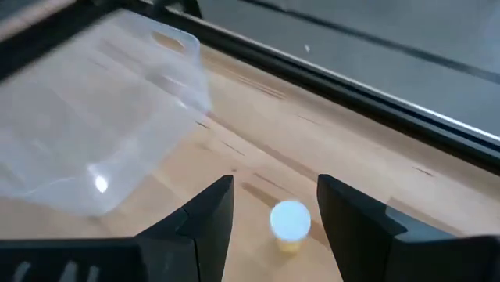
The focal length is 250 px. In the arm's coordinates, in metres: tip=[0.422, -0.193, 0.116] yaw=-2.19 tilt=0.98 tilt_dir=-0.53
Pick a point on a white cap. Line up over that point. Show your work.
White cap: at (291, 216)
Spot straight below the gripper: (286, 226)
Error right in the image ≈ 0.003 m
Error up in the image ≈ 0.006 m
Image right, in the arm's axes = (cos(yaw), sin(yaw)) = (cos(-2.19), sin(-2.19)) = (-0.580, -0.814)
Image up, in the arm's axes = (-sin(yaw), cos(yaw)) = (0.814, -0.580)
Move = error right × image right + error up × image up = 0.003 × (-0.580, -0.814) + 0.006 × (0.814, -0.580) = (0.003, -0.006) m
Target = tip + move = (0.422, -0.193) + (0.003, -0.006) = (0.425, -0.199) m
Distance to move = √(0.003² + (-0.006)²) = 0.007 m
Lined up before moving (within 0.02 m)? 0.007 < 0.02, so yes
